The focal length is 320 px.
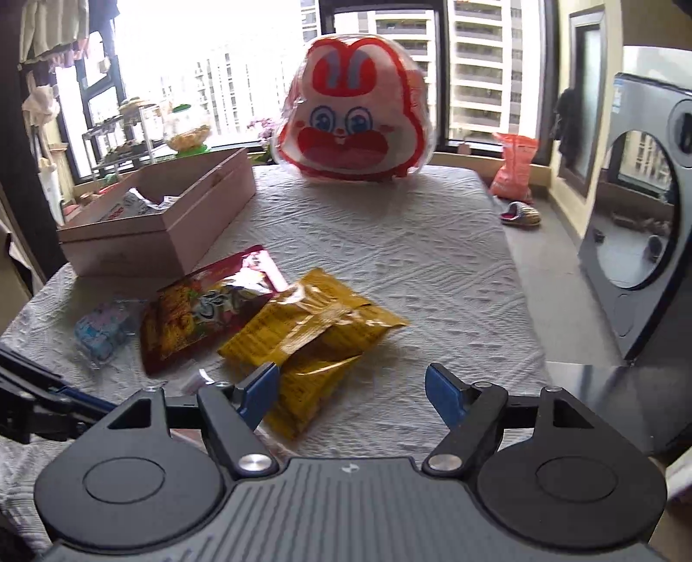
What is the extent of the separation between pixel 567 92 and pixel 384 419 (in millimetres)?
1797

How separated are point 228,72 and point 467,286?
7.783 ft

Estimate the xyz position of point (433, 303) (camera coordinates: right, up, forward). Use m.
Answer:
(0.059, -0.006, 0.226)

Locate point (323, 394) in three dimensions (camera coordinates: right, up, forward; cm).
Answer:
(-1.4, -5.2, 16.2)

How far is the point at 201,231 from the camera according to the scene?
29.0cm

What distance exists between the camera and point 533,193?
1.646 meters

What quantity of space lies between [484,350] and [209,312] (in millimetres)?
185

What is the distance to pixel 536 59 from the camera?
1.292 meters

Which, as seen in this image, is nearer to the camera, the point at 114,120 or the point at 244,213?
the point at 244,213

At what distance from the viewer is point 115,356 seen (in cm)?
19.9

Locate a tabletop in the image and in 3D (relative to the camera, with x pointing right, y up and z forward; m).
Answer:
[389, 260], at (0.033, 0.029, 0.268)

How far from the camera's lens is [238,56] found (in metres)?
1.671

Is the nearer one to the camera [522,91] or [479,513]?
[479,513]

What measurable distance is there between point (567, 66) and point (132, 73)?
313.7cm

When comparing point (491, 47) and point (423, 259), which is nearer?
point (423, 259)

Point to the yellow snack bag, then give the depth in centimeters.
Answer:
[312,329], 18.0 centimeters

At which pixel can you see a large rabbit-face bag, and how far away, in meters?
(355, 117), 0.355 meters

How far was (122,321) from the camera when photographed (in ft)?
0.680

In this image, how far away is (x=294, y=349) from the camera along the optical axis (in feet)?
0.560

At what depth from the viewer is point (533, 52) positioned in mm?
1267

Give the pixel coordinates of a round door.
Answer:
(636, 225)
